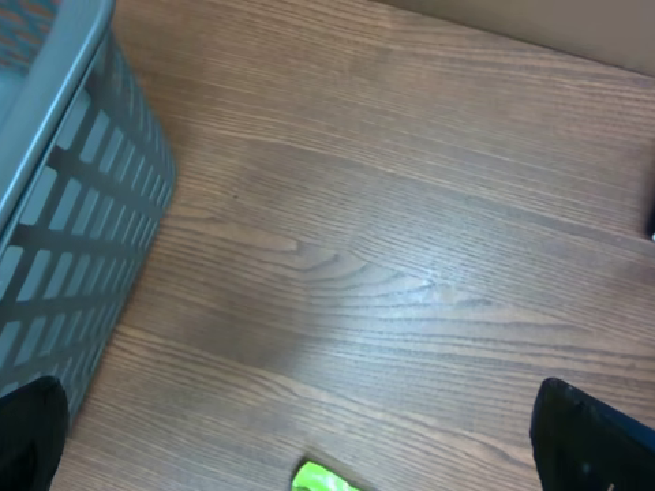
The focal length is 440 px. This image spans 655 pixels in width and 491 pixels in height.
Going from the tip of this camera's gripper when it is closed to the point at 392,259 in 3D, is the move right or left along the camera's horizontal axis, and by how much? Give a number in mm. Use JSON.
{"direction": "right", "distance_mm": 69}

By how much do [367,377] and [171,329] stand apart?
0.188 m

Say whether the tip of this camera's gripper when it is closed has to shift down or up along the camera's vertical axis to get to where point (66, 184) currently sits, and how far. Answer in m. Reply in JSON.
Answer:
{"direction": "up", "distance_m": 0.064}

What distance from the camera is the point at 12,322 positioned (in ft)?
0.673

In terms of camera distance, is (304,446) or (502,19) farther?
(502,19)

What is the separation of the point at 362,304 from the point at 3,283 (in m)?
0.295

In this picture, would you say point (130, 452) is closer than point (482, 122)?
Yes

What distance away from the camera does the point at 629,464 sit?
6.8cm

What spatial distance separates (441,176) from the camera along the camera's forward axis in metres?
0.437

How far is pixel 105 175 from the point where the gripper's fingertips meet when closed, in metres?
0.212

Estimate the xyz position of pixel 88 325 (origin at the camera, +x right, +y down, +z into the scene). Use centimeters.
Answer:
(-17.5, 5.8, 30.9)

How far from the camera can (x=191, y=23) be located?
440 mm

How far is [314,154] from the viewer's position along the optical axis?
1.416 ft

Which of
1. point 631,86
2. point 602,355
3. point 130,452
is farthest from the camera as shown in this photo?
point 631,86

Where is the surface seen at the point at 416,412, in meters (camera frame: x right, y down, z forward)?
(0.081, 0.153, 0.411)

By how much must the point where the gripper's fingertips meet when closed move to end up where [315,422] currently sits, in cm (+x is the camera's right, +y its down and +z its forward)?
(-0.3, 12.8, 30.9)

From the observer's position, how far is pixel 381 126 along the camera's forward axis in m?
0.439

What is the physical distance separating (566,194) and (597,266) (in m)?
0.074

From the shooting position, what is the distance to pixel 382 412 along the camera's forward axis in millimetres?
409

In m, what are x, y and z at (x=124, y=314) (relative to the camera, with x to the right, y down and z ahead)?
(-0.192, 0.065, 0.404)

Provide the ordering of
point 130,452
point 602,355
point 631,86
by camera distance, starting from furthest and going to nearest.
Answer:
point 631,86 > point 602,355 > point 130,452

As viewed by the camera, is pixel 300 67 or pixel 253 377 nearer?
pixel 253 377

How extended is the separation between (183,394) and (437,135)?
13.60 inches

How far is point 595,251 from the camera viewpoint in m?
0.438

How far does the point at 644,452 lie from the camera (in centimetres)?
6.7

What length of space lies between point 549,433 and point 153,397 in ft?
1.267

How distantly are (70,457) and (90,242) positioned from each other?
251 millimetres
